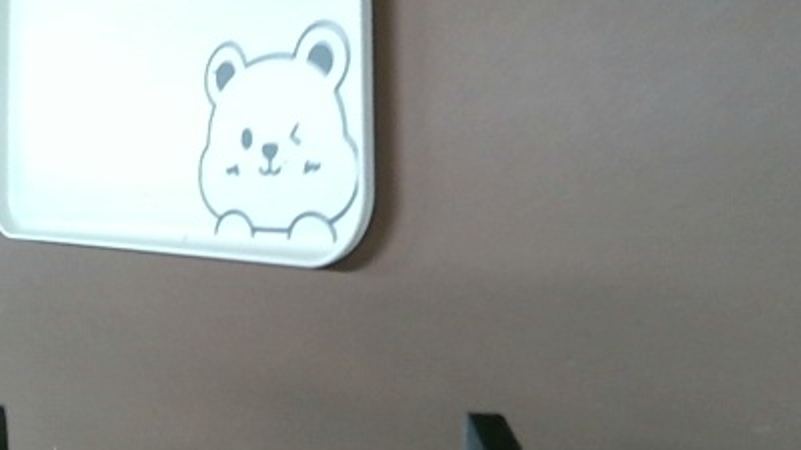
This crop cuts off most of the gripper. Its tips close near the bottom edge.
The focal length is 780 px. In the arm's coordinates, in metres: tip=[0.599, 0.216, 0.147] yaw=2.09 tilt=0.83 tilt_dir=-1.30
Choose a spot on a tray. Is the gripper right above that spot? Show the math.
Tray: at (183, 79)
Where the gripper would land: (571, 337)
Gap right in the image ~ -0.222 m
Gap up in the image ~ 0.116 m
Image right, in the arm's axes = (cos(yaw), sin(yaw)) = (cos(2.09), sin(2.09)) = (-0.496, 0.868)
Image up, in the arm's axes = (-sin(yaw), cos(yaw)) = (-0.868, -0.496)
Move = gap right * image right + gap up * image up = -0.222 * (-0.496, 0.868) + 0.116 * (-0.868, -0.496) = (0.009, -0.250) m
Goal = tip + move = (0.599, 0.216) + (0.009, -0.250) = (0.608, -0.034) m
Distance to move = sqrt(0.009**2 + (-0.250)**2) = 0.250 m
Lined up (within 0.02 m)? 0.250 >= 0.02, so no
